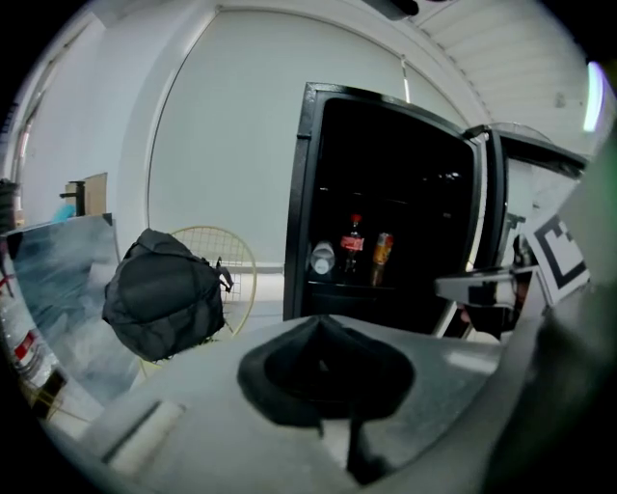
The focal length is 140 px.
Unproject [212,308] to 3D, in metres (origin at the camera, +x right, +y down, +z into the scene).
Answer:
(-0.296, 0.184, 0.358)

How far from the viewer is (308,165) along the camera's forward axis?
0.651 feet

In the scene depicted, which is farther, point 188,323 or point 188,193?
point 188,193

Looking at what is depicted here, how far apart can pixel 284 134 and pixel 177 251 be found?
0.745m

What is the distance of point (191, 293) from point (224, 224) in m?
0.492

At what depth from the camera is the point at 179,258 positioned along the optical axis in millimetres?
389

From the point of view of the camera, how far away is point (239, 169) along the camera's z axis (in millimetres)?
657

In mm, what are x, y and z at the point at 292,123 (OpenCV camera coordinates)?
(-112, -662, 647)

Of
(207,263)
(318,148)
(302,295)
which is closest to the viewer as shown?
(318,148)

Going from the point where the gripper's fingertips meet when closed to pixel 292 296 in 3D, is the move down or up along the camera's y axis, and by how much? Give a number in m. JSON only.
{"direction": "down", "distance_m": 0.036}

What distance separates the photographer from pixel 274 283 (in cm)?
80.2

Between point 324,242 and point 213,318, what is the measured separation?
40.5 centimetres

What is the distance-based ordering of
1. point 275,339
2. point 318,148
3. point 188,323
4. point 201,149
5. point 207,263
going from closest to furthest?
1. point 275,339
2. point 318,148
3. point 188,323
4. point 207,263
5. point 201,149

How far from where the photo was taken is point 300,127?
0.187m

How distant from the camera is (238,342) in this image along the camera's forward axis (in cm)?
6.6

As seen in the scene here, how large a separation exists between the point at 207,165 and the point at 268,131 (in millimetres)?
366

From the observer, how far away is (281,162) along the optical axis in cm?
69.9

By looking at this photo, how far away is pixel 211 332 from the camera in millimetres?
336

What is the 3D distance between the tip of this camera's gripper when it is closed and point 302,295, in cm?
14.0

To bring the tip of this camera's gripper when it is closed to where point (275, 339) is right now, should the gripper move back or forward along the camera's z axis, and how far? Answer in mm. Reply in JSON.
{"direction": "back", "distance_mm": 40}

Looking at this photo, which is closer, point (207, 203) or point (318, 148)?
point (318, 148)

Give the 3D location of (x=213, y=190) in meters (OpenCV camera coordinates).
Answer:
(-0.527, -0.293, 0.653)

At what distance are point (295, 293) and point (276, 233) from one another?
1.991 ft

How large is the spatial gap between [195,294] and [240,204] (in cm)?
52.7

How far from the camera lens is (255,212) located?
74.3 centimetres

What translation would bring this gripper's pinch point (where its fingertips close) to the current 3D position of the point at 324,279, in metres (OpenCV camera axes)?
(0.018, 0.024, 0.218)
